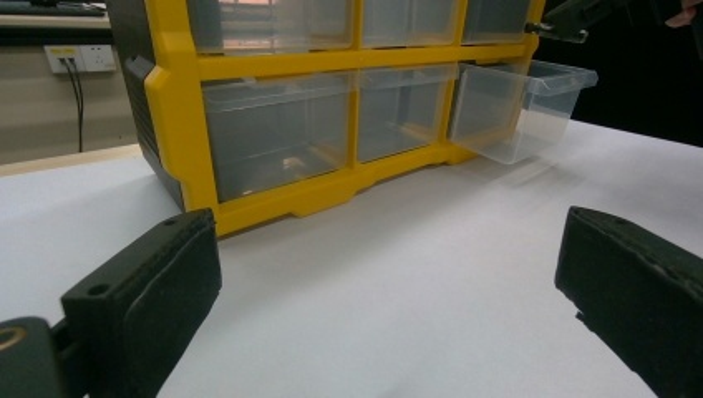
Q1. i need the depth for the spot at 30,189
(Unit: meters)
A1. 0.296 meters.

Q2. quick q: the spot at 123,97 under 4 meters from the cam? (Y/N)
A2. Y.

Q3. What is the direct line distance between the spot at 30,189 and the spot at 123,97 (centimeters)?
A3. 151.5 centimeters.

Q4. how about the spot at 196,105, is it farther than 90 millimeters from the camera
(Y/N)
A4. Y.

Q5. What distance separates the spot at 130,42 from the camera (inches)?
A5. 9.4 inches.

